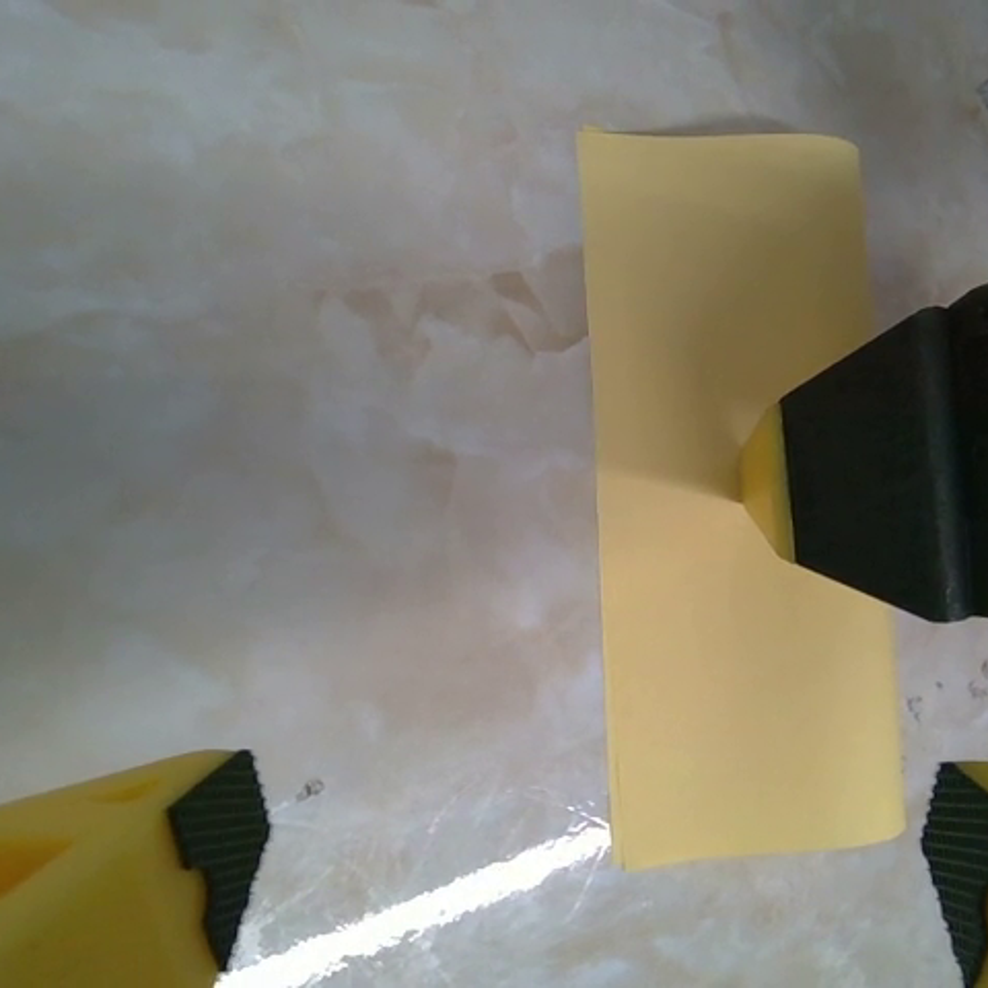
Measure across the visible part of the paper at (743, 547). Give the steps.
True span ≈ 20.8 cm
Edges: (723, 138), (759, 853)
Apparent span = √((759 − 723)² + (853 − 138)²) = 716 px
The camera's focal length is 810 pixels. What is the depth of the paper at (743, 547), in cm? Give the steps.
Depth = focal length × true span / apparent span = 810 × 20.8 / 716 = 23.5 cm
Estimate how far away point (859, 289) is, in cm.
27.1
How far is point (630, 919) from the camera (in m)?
0.203
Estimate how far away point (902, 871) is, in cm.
26.2
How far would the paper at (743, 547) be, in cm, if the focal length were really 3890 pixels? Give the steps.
Depth = focal length × true span / apparent span = 3890 × 20.8 / 716 = 113.0 cm
